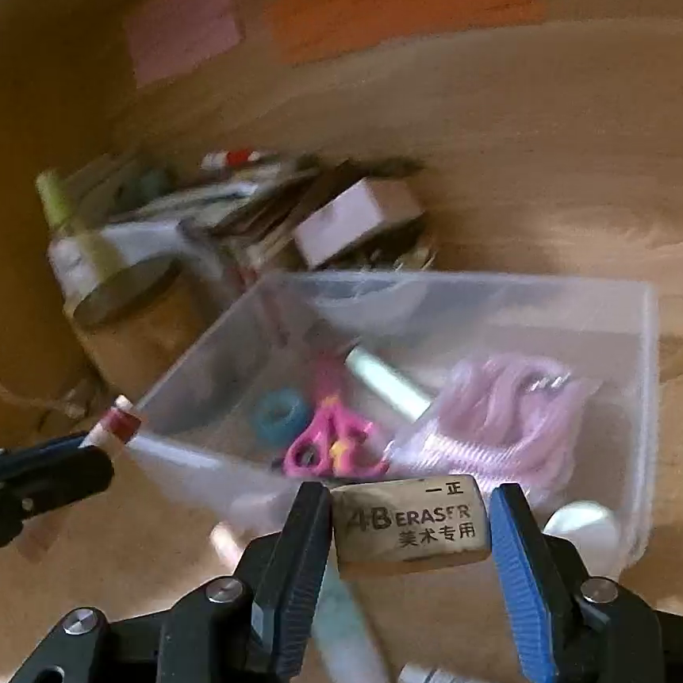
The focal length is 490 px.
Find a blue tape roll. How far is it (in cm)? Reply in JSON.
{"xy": [281, 414], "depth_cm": 31.3}
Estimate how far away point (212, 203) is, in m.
0.31
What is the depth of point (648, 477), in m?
0.15
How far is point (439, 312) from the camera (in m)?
0.30
